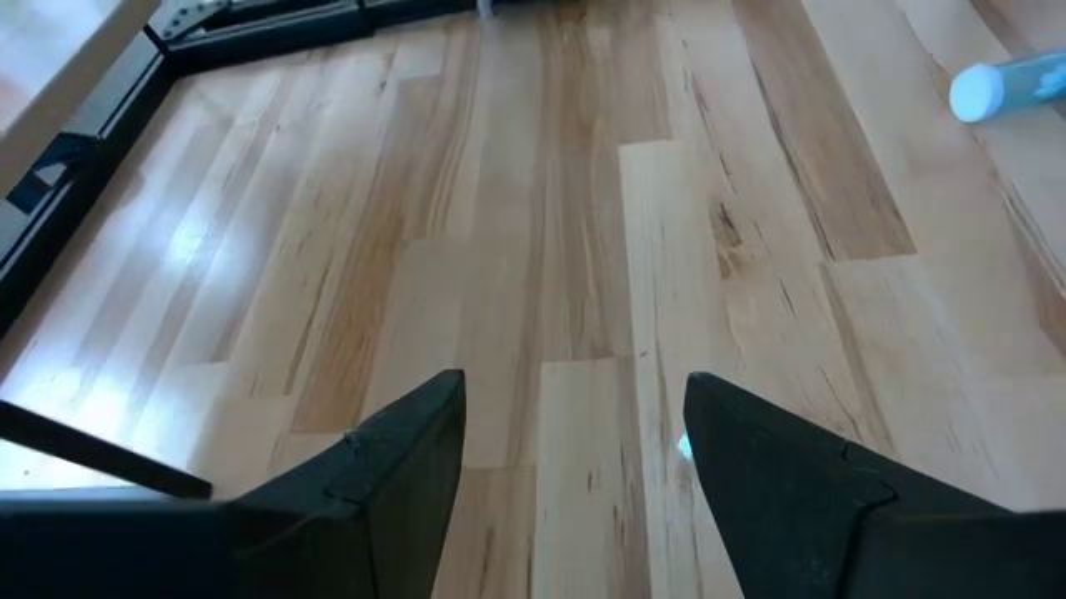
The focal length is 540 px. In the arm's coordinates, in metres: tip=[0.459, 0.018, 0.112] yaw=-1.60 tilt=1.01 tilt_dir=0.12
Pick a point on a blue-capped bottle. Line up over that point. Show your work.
Blue-capped bottle: at (993, 89)
Spot straight below the gripper: (637, 538)
Gap right in the image ≈ 0.198 m
Gap up in the image ≈ 0.191 m
Image right, in the arm's axes = (cos(yaw), sin(yaw)) = (cos(-1.60), sin(-1.60)) = (-0.029, -1.000)
Image up, in the arm's axes = (-sin(yaw), cos(yaw)) = (1.000, -0.029)
Move = gap right * image right + gap up * image up = 0.198 * (-0.029, -1.000) + 0.191 * (1.000, -0.029) = (0.185, -0.204) m
Target = tip + move = (0.459, 0.018) + (0.185, -0.204) = (0.644, -0.186) m
Length of the move = sqrt(0.185^2 + (-0.204)^2) = 0.275 m
Lined up already (within 0.02 m)? 0.275 >= 0.02, so no
